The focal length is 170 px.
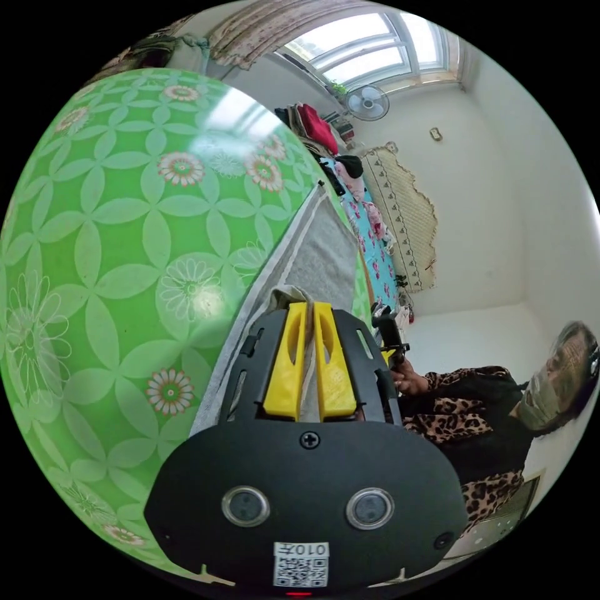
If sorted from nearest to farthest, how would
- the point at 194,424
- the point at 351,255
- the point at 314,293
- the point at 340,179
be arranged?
the point at 194,424
the point at 314,293
the point at 351,255
the point at 340,179

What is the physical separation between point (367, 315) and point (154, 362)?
0.66 meters

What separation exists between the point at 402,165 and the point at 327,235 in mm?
3012

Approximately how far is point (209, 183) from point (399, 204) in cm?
313.8

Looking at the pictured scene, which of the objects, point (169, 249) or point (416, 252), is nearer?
point (169, 249)

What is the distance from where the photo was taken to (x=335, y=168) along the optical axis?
1.49m

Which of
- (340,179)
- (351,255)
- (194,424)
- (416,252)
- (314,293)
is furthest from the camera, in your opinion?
(416,252)

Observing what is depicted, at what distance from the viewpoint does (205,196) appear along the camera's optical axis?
220mm

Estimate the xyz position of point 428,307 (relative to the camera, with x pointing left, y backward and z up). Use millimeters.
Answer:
(-2640, -3138, 0)

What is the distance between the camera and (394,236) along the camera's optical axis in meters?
2.67

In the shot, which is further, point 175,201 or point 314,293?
point 314,293

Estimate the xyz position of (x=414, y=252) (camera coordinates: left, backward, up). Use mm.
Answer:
(-1985, -2654, 987)

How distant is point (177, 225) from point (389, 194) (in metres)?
3.21

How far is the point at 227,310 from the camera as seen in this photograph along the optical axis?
0.24 m

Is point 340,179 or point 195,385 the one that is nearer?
point 195,385

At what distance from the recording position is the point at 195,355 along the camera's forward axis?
0.20 meters

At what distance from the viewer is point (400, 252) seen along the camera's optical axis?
2768mm

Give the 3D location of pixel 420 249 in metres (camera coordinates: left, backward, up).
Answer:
(-2.074, -2.572, 1.032)

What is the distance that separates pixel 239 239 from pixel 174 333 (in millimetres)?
177

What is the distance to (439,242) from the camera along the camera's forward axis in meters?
2.38

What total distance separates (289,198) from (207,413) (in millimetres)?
453

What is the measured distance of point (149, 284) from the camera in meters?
0.16

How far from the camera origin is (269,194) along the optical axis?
328mm
